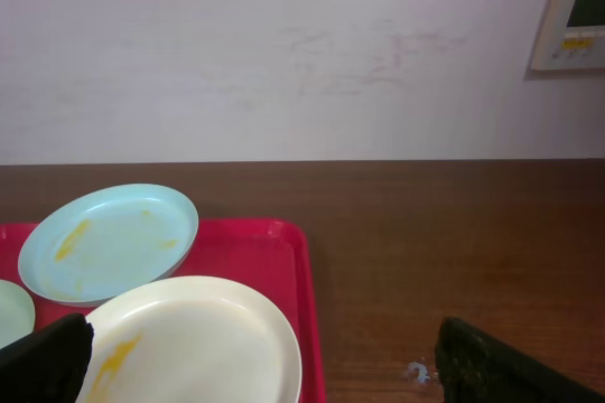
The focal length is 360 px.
Operator: With 58 cm more along my pointing direction, would I still be short of the red tray near [250, 251]? (yes/no)
Robot: No
Operator: Give the horizontal offset in the image from the fingertips to the red tray near [250, 251]. Tell me briefly.
Robot: Looks like 1.4 cm to the left.
